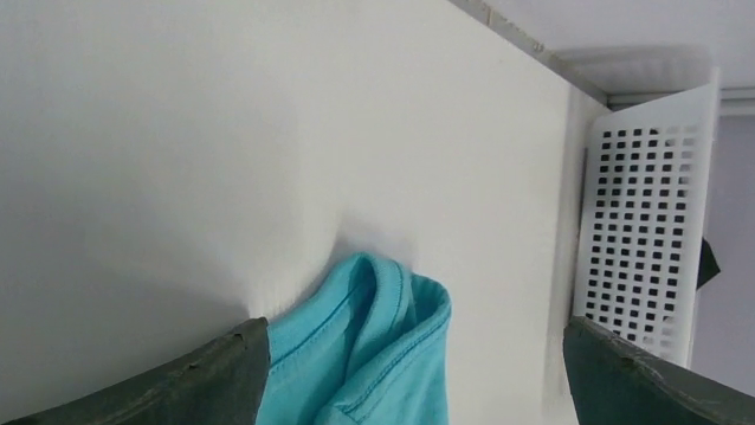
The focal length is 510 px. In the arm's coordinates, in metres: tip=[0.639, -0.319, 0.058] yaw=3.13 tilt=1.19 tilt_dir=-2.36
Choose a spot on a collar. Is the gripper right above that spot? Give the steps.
Collar: at (375, 373)
Where the gripper would land: (322, 312)
Gap right in the image ≈ 0.012 m
Gap up in the image ≈ -0.023 m
Image right, in the arm's axes = (cos(yaw), sin(yaw)) = (cos(3.13), sin(3.13)) = (-1.000, 0.012)
Image up, in the arm's axes = (-sin(yaw), cos(yaw)) = (-0.012, -1.000)
Move = gap right · image right + gap up · image up = 0.012 · (-1.000, 0.012) + (-0.023) · (-0.012, -1.000) = (-0.012, 0.023) m
Target = tip + move = (0.639, -0.319) + (-0.012, 0.023) = (0.627, -0.296) m
Length of the move = √((-0.012)² + 0.023²) = 0.026 m
Lined up (within 0.02 m)? 0.026 ≥ 0.02, so no
